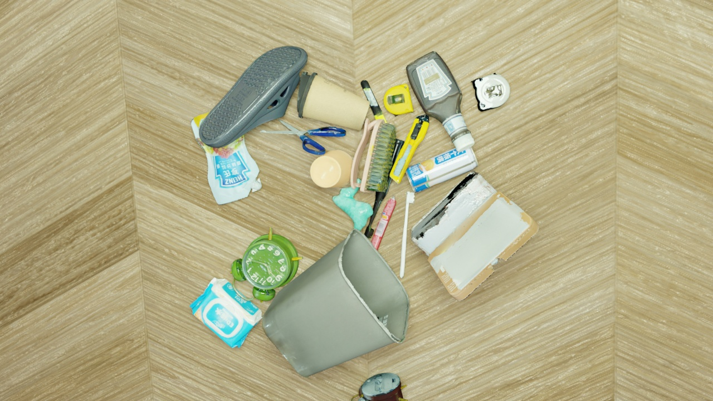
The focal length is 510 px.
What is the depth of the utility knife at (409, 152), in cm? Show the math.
Edge pixels: (426, 114), (394, 181)
Actual size parallel to the image plane ~ 14.4 cm
Apparent size = sqrt((426 - 394)**2 + (181 - 114)**2) = 74 px
Distance = focal length * actual size / apparent size = 510 * 14.4 / 74 = 99.2 cm
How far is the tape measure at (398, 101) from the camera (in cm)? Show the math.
Edge pixels: (394, 86), (400, 114)
Actual size parallel to the image plane ~ 5.7 cm
Apparent size = sqrt((400 - 394)**2 + (114 - 86)**2) = 29 px
Distance = focal length * actual size / apparent size = 510 * 5.7 / 29 = 100.2 cm
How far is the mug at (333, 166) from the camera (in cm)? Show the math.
Edge pixels: (309, 168), (351, 168)
Actual size parallel to the image plane ~ 8.0 cm
Apparent size = 351 - 309 = 42 px
Distance = focal length * actual size / apparent size = 510 * 8.0 / 42 = 97.1 cm
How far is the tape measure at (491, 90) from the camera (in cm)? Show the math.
Edge pixels: (475, 95), (510, 87)
Actual size parallel to the image plane ~ 6.8 cm
Apparent size = sqrt((510 - 475)**2 + (95 - 87)**2) = 36 px
Distance = focal length * actual size / apparent size = 510 * 6.8 / 36 = 96.3 cm
